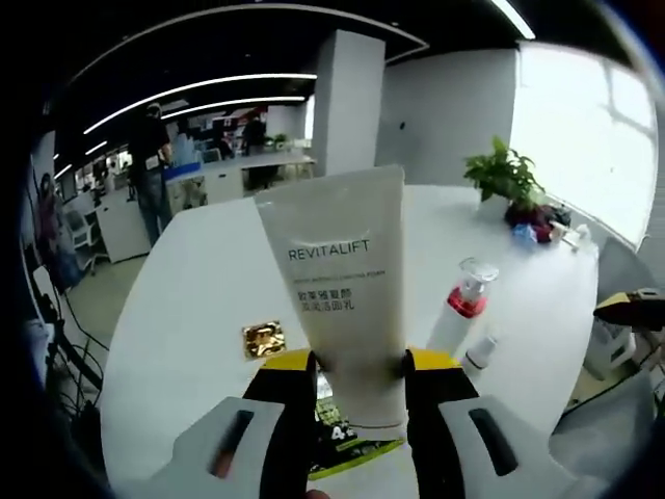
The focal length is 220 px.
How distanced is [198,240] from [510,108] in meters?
2.715

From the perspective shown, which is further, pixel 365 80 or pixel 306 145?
pixel 306 145

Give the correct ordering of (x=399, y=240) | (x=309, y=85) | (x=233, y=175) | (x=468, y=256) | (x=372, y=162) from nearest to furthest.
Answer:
(x=399, y=240)
(x=468, y=256)
(x=233, y=175)
(x=372, y=162)
(x=309, y=85)

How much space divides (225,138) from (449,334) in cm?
480.6

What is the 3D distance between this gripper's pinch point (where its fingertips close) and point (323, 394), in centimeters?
16.0

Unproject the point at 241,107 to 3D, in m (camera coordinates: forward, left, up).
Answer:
(3.705, 2.577, 3.413)

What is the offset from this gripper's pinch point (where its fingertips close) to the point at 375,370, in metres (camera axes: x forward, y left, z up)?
(-0.027, -0.013, -0.006)

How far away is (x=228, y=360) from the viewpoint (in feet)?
0.822

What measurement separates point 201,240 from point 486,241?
0.912m

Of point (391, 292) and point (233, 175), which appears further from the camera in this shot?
point (233, 175)

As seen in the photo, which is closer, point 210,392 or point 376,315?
point 376,315

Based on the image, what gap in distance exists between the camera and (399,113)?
8.955ft

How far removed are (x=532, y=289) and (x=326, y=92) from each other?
2.752 m

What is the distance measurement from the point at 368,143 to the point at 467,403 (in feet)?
9.768

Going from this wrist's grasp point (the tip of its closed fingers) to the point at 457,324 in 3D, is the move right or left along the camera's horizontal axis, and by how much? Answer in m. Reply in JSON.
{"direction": "right", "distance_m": 0.110}

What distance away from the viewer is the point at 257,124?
309.4 centimetres

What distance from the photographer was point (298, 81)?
3.863m

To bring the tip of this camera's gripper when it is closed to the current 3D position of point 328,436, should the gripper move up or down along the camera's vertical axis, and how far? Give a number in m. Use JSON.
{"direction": "down", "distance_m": 0.146}

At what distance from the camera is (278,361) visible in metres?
0.091

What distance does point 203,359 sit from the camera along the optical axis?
24.1cm

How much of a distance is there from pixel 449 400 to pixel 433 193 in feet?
4.015

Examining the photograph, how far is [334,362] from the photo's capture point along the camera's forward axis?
0.099 meters

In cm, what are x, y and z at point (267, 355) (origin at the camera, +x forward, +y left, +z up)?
(27.1, 12.2, -13.9)

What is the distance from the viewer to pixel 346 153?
255.3cm

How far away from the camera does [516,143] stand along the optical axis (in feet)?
5.113

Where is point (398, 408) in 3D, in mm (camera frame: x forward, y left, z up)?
(109, -27, -92)

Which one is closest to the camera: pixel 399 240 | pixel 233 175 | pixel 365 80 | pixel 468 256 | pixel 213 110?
pixel 399 240
